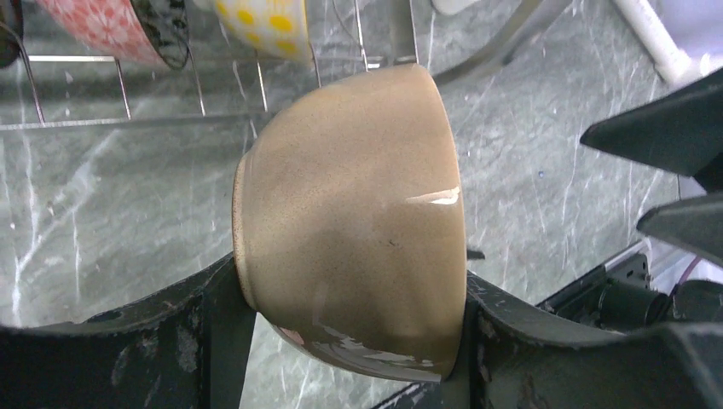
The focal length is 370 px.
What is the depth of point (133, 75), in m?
0.24
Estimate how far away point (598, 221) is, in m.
0.48
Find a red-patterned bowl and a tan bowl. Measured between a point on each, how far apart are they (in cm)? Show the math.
Red-patterned bowl: pixel (134, 30), depth ≈ 14.2 cm
Tan bowl: pixel (349, 219), depth ≈ 9.3 cm
Gap across the image ≈ 11.2 cm
Depth gap = 14.2 - 9.3 = 4.9 cm
Straight-line distance = √(gap across the image² + depth gap²) = √(11.2² + 4.9²) = 12.2 cm
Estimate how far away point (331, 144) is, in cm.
9.8
